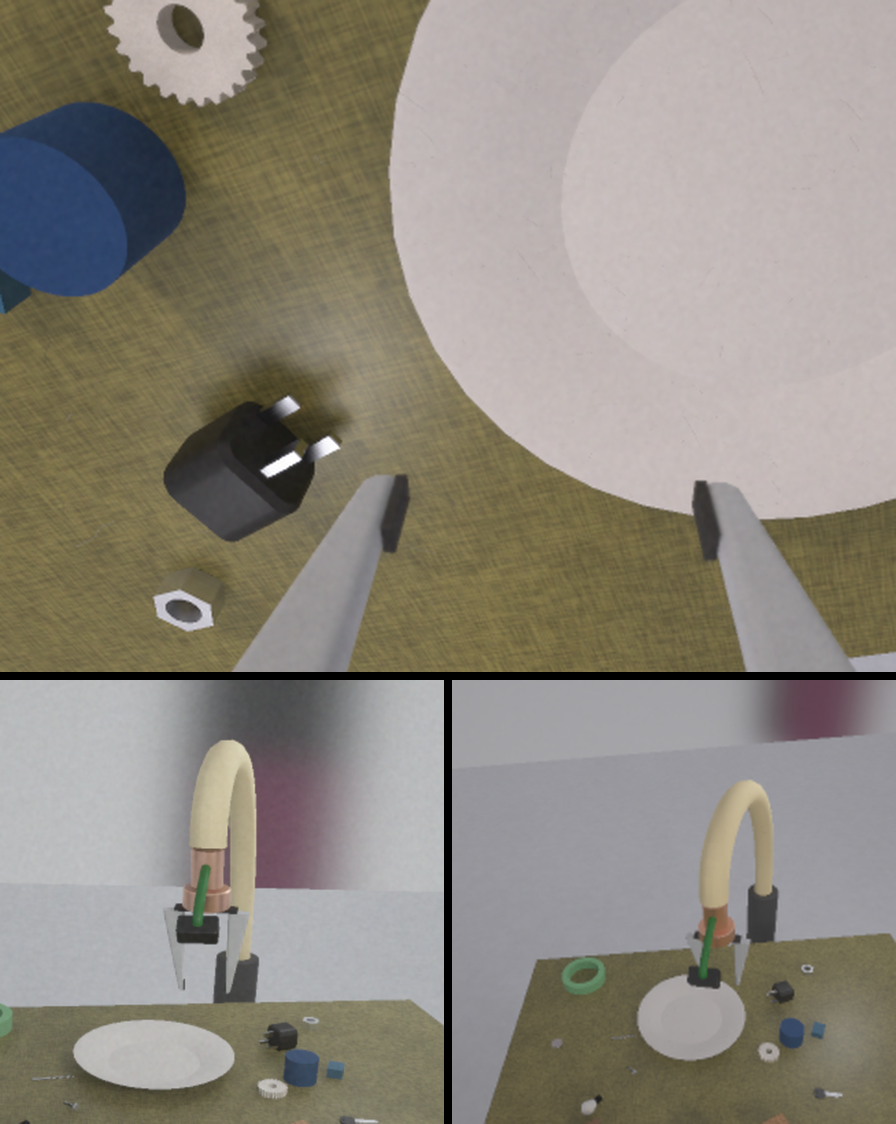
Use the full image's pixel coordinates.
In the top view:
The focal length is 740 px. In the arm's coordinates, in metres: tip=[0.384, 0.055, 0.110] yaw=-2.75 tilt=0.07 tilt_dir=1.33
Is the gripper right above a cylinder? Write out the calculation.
Cylinder: pixel (69, 197)
Spot straight below the gripper: (568, 254)
Gap right in the picture ≈ -0.139 m
Gap up in the picture ≈ 0.028 m
Picture right, in the arm's axes = (cos(yaw), sin(yaw)) = (cos(-2.75), sin(-2.75)) = (-0.924, -0.382)
Picture up, in the arm's axes = (-sin(yaw), cos(yaw)) = (0.382, -0.924)
Move = gap right × picture right + gap up × picture up = -0.139 × (-0.924, -0.382) + 0.028 × (0.382, -0.924) = (0.139, 0.027) m
Goal = tip + move = (0.384, 0.055) + (0.139, 0.027) = (0.523, 0.082) m
Distance to move = √(0.139² + 0.027²) = 0.142 m
Lined up (within 0.02 m)? 0.142 ≥ 0.02, so no
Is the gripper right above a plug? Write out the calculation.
Plug: pixel (245, 468)
Spot straight below the gripper: (568, 254)
Gap right in the picture ≈ -0.112 m
Gap up in the picture ≈ -0.074 m
Picture right, in the arm's axes = (cos(yaw), sin(yaw)) = (cos(-2.75), sin(-2.75)) = (-0.924, -0.382)
Picture up, in the arm's axes = (-sin(yaw), cos(yaw)) = (0.382, -0.924)
Move = gap right × picture right + gap up × picture up = -0.112 × (-0.924, -0.382) + (-0.074) × (0.382, -0.924) = (0.075, 0.111) m
Goal = tip + move = (0.384, 0.055) + (0.075, 0.111) = (0.459, 0.166) m
Distance to move = √(0.075² + 0.111²) = 0.134 m
Lined up (within 0.02 m)? 0.134 ≥ 0.02, so no
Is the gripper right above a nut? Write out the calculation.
Nut: pixel (196, 591)
Spot straight below the gripper: (568, 254)
Gap right in the picture ≈ -0.164 m
Gap up in the picture ≈ -0.169 m
Picture right, in the arm's axes = (cos(yaw), sin(yaw)) = (cos(-2.75), sin(-2.75)) = (-0.924, -0.382)
Picture up, in the arm's axes = (-sin(yaw), cos(yaw)) = (0.382, -0.924)
Move = gap right × picture right + gap up × picture up = -0.164 × (-0.924, -0.382) + (-0.169) × (0.382, -0.924) = (0.087, 0.219) m
Goal = tip + move = (0.384, 0.055) + (0.087, 0.219) = (0.471, 0.274) m
Distance to move = √(0.087² + 0.219²) = 0.236 m
Lined up (within 0.02 m)? 0.236 ≥ 0.02, so no
